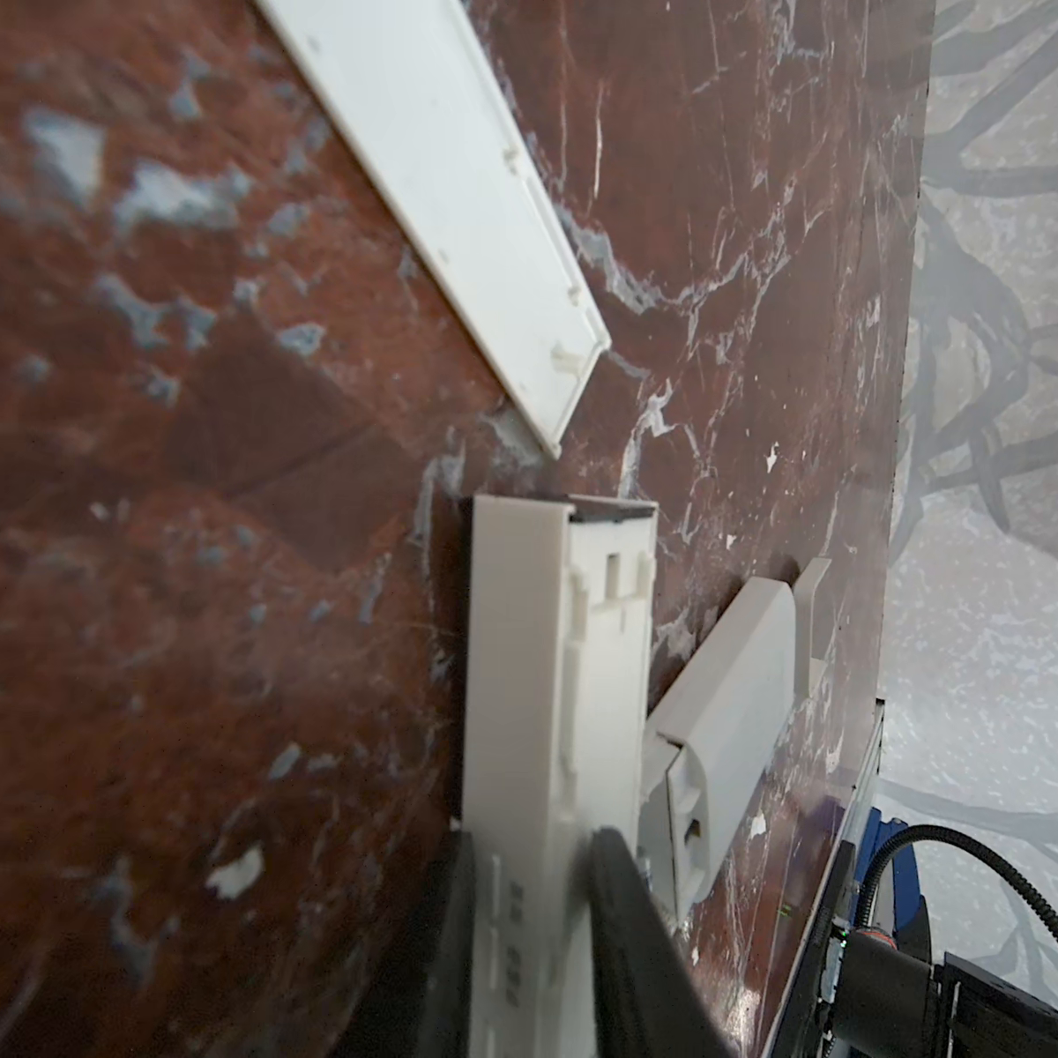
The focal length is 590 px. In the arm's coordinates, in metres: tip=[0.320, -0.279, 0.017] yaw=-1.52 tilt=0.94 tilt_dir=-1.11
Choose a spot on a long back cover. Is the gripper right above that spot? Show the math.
Long back cover: at (448, 201)
Spot straight below the gripper: (525, 870)
Error right in the picture ≈ -0.002 m
Error up in the picture ≈ 0.095 m
Picture right, in the arm's axes = (cos(yaw), sin(yaw)) = (cos(-1.52), sin(-1.52)) = (0.051, -0.999)
Picture up, in the arm's axes = (-sin(yaw), cos(yaw)) = (0.999, 0.051)
Move = error right · picture right + error up · picture up = -0.002 · (0.051, -0.999) + 0.095 · (0.999, 0.051) = (0.095, 0.007) m
Goal = tip + move = (0.320, -0.279) + (0.095, 0.007) = (0.415, -0.272) m
Distance to move = √(0.095² + 0.007²) = 0.095 m
Lined up (within 0.02 m)? 0.095 ≥ 0.02, so no
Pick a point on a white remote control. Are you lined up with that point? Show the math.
White remote control: at (547, 659)
Spot straight below the gripper: (525, 870)
Error right in the picture ≈ -0.001 m
Error up in the picture ≈ 0.034 m
Picture right, in the arm's axes = (cos(yaw), sin(yaw)) = (cos(-1.52), sin(-1.52)) = (0.051, -0.999)
Picture up, in the arm's axes = (-sin(yaw), cos(yaw)) = (0.999, 0.051)
Move = error right · picture right + error up · picture up = -0.001 · (0.051, -0.999) + 0.034 · (0.999, 0.051) = (0.034, 0.003) m
Goal = tip + move = (0.320, -0.279) + (0.034, 0.003) = (0.354, -0.276) m
Distance to move = √(0.034² + 0.003²) = 0.034 m
Lined up (within 0.02 m)? 0.034 ≥ 0.02, so no
